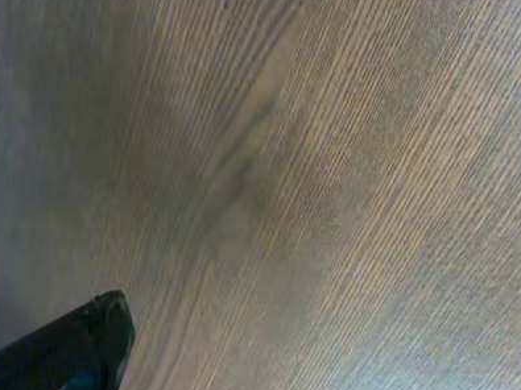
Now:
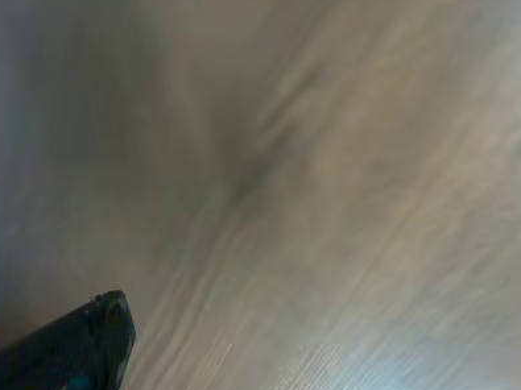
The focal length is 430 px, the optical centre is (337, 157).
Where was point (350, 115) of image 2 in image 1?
[297, 150]
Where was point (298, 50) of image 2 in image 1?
[241, 91]
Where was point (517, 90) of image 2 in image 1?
[455, 115]
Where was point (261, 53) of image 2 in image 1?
[207, 96]
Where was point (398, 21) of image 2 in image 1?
[333, 57]
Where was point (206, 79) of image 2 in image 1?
[158, 125]
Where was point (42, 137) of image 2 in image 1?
[12, 190]
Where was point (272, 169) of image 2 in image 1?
[230, 206]
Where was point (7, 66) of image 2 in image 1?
out of view
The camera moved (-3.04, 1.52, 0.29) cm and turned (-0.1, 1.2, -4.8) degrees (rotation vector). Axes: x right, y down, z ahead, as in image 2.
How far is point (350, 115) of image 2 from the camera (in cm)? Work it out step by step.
In image 1: (297, 150)
Lens distortion: small
Without the rotation = (297, 150) rotated by (0.1, -1.2, 4.8) degrees = (289, 146)
Disparity in x = 289 - 350 = -61 px
Pixels from centre = 289 - 337 = -48 px
Depth = (focal length · move right - pixels from centre · move ahead) / disparity = (430 · (-3.04) - (-48) · 0.29) / (-61) = (-1307.2 - (-13.92)) / (-61) = -1293.28 / (-61) = 21.2 cm
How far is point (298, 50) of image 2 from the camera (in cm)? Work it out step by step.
In image 1: (241, 91)
Lens distortion: small
Without the rotation = (241, 91) rotated by (0.1, -1.2, 4.8) degrees = (237, 82)
Disparity in x = 237 - 298 = -61 px
Pixels from centre = 237 - 337 = -100 px
Depth = (focal length · move right - pixels from centre · move ahead) / disparity = (430 · (-3.04) - (-100) · 0.29) / (-61) = (-1307.2 - (-29)) / (-61) = -1278.2 / (-61) = 21.0 cm
